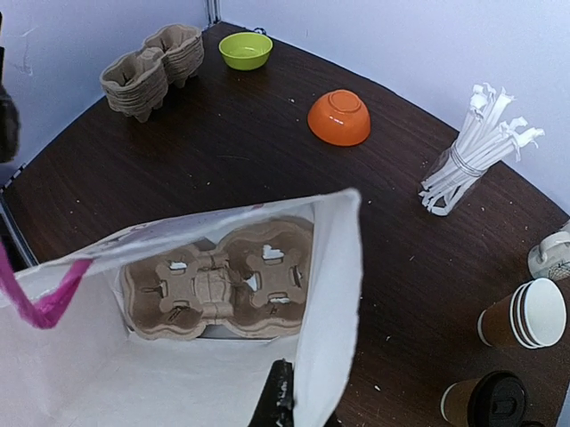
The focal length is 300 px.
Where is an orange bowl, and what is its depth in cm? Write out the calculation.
Location: (339, 116)
Edges: (307, 118), (369, 118)
Apparent size = 369 − 307 = 62 px
True size ≈ 10.9 cm
Depth = focal length × true size / apparent size = 300 × 10.9 / 62 = 52.7 cm
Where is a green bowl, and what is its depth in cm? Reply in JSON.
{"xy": [246, 44], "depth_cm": 60.6}
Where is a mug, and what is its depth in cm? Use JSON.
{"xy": [549, 257], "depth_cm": 36.7}
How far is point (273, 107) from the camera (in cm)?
54.8
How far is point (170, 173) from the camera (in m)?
0.463
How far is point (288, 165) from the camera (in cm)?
48.3
